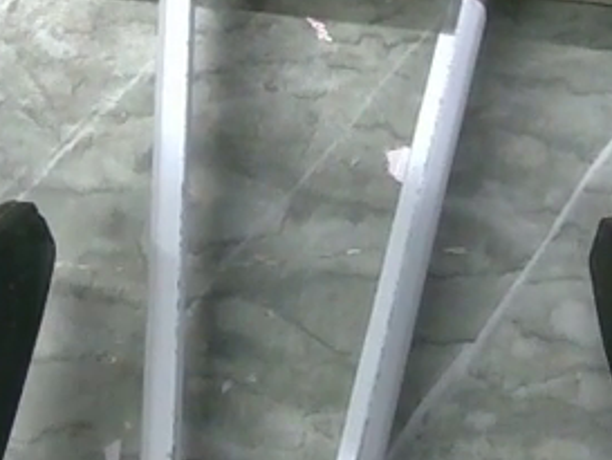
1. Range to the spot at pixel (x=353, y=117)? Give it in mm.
I'd estimate 173 millimetres.
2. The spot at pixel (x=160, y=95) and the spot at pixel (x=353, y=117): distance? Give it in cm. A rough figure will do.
roughly 3 centimetres
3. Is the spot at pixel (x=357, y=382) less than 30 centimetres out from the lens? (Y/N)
Y.
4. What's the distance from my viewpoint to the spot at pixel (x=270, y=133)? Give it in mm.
About 172 millimetres.
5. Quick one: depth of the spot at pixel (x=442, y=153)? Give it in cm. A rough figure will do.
It's 17 centimetres away.
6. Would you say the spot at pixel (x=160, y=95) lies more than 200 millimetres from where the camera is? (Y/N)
N.
